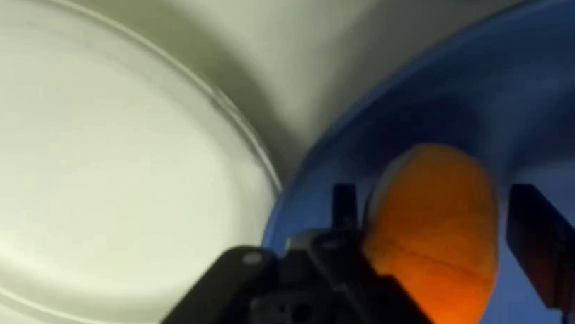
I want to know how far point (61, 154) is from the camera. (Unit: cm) ~20.6 centimetres
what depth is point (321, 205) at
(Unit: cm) ~17.6 centimetres
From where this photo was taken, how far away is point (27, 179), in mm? ~218 millimetres
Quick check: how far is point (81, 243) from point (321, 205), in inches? ~4.7 inches
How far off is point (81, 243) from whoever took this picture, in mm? ~237 millimetres
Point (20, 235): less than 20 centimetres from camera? nope
